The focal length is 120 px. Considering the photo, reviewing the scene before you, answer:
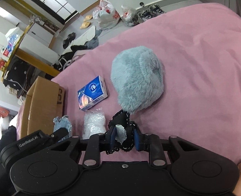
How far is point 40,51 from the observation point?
1248 millimetres

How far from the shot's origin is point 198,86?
0.144 meters

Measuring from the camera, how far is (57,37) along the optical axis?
2.194 metres

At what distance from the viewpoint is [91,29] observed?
1.310 metres

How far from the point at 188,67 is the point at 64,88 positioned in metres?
0.327

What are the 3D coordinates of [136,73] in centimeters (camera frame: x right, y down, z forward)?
(2.0, -3.0, 14.2)

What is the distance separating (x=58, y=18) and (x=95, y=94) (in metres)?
3.118

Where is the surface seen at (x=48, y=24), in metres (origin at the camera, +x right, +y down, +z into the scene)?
(-1.763, -1.785, 2.023)

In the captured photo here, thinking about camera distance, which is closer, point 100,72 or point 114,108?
point 114,108

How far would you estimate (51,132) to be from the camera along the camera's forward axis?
243 mm

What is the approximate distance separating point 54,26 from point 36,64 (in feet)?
7.262

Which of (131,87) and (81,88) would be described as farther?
(81,88)

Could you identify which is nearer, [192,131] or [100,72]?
[192,131]

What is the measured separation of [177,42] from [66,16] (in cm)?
311.5

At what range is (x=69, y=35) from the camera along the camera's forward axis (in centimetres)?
150.3

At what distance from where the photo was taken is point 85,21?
157.3 centimetres

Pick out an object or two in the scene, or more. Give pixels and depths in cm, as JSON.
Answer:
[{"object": "blue tissue pack", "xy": [91, 92], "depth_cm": 24.0}, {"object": "fluffy grey-blue plush", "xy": [137, 80], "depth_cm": 14.2}, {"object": "black stitched pouch", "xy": [122, 122], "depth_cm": 13.4}]

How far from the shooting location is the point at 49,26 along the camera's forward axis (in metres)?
2.056
